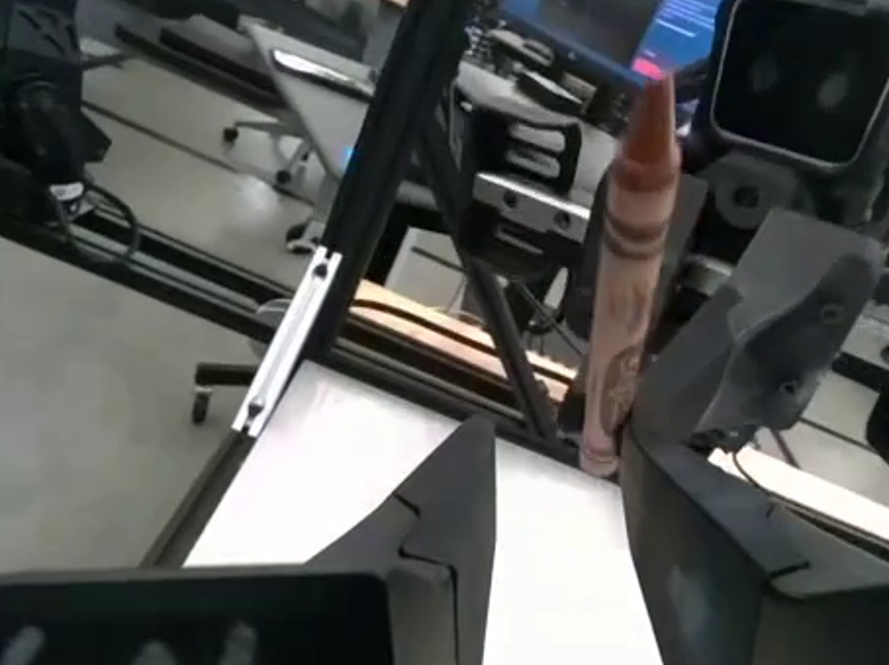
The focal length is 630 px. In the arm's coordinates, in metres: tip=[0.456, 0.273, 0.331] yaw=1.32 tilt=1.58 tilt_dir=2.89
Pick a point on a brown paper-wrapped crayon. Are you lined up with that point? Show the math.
Brown paper-wrapped crayon: at (645, 173)
Spot straight below the gripper: (571, 449)
Gap right in the picture ≈ -0.013 m, ignoring height (the point only appears right of the landing spot because of the viewpoint)
Gap up in the picture ≈ -0.014 m, ignoring height (the point only appears above the landing spot because of the viewpoint)
Picture right, in the arm's axes = (cos(yaw), sin(yaw)) = (cos(1.32), sin(1.32)) = (0.248, 0.969)
Picture up, in the arm's axes = (-sin(yaw), cos(yaw)) = (-0.969, 0.248)
Move = gap right × picture right + gap up × picture up = -0.013 × (0.248, 0.969) + (-0.014) × (-0.969, 0.248) = (0.010, -0.016) m
Goal = tip + move = (0.456, 0.273) + (0.010, -0.016) = (0.466, 0.257) m
Length of the move = √(0.010² + (-0.016)²) = 0.019 m
Lined up (within 0.02 m)? 0.019 < 0.02, so yes
